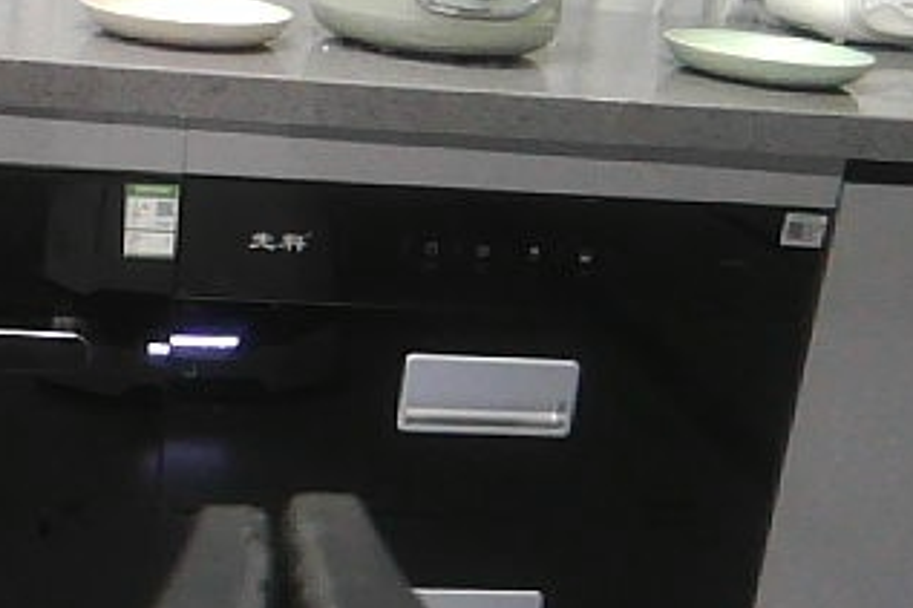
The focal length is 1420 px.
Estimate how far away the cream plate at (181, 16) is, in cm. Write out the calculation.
Real size ≈ 17.5 cm
Endpoints: (89, 10), (287, 24)
Size in pixels = √((287 − 89)² + (24 − 10)²) = 198 px
Distance = focal length × real size / size in pixels = 1420 × 17.5 / 198 = 125.5 cm
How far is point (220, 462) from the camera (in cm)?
127.3
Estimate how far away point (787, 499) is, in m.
1.364
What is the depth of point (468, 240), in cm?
124.1
